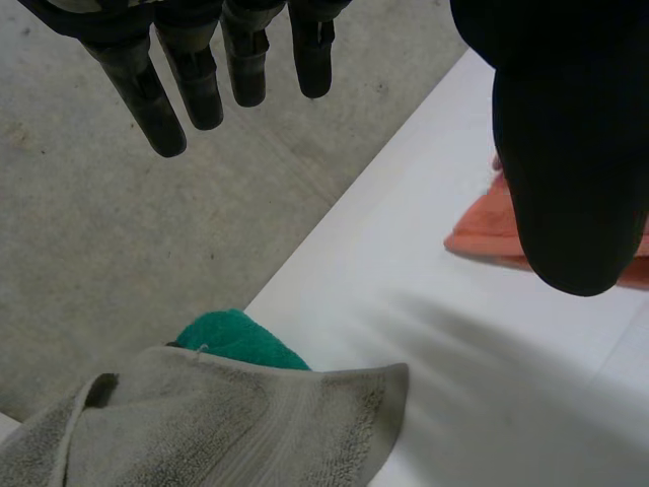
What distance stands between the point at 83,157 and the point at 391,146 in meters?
0.483

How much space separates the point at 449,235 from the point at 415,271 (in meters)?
0.043

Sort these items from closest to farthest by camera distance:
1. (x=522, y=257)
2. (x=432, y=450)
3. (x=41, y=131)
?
(x=432, y=450) < (x=522, y=257) < (x=41, y=131)

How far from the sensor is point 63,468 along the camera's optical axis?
0.264m

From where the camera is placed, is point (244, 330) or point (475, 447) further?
point (244, 330)

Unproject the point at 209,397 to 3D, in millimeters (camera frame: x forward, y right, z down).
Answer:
(267, -78, 101)

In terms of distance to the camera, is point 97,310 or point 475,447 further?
point 97,310

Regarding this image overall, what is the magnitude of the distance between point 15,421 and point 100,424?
1.401ft

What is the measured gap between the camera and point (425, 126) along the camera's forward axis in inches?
24.47

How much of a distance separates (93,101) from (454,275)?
561mm

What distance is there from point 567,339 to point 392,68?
2.092ft

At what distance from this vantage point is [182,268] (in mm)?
637

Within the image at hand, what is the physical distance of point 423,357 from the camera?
270mm

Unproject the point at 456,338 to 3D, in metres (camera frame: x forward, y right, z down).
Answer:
(0.259, 0.086, 0.060)

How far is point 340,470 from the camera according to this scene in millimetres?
223

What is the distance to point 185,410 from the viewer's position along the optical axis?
0.252 metres

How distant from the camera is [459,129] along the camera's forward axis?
0.497 metres

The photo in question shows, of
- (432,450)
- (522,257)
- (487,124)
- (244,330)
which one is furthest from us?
(487,124)

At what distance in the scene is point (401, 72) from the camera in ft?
2.385

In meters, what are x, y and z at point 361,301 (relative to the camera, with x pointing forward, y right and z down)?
(0.384, 0.035, 0.053)

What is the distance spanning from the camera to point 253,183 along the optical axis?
0.660m

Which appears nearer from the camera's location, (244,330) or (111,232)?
(244,330)

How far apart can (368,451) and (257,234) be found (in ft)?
1.583
